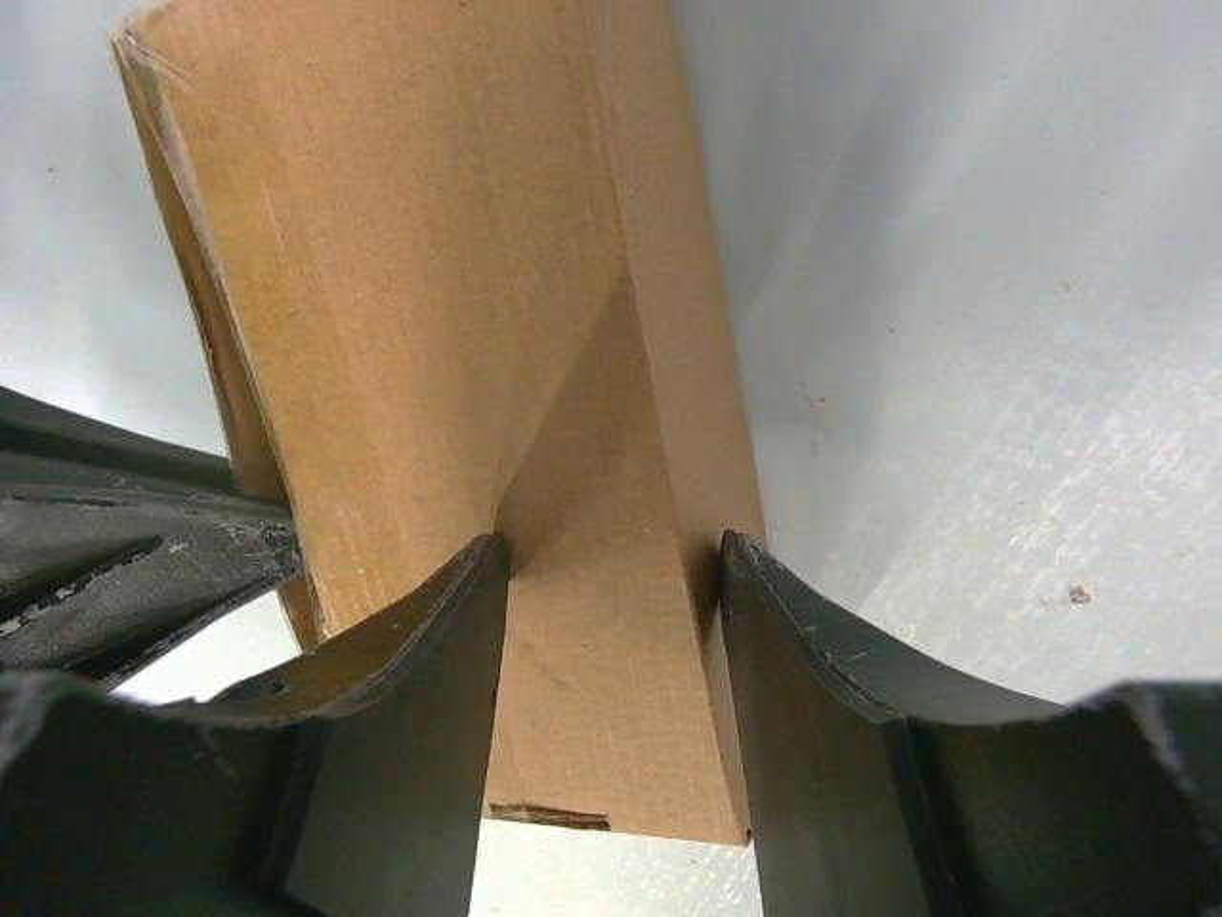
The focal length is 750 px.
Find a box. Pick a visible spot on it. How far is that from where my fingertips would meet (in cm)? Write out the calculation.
Where the fingertips would meet: pixel (604, 539), depth ≈ 14.9 cm
Box: pixel (434, 209), depth ≈ 13.8 cm
Ahead = object depth - fingertip depth = 13.8 - 14.9 = -1.1 cm
Right of the fingertips ≈ -3.1 cm
Down from the fingertips ≈ -6.2 cm
Straight-line distance = sqrt(ahead^2 + right^2 + down^2) = sqrt((-1.1)^2 + (-3.1)^2 + (-6.2)^2) = 7.0 cm
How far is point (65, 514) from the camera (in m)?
0.148
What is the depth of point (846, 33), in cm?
14.5
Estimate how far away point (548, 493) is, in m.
0.149
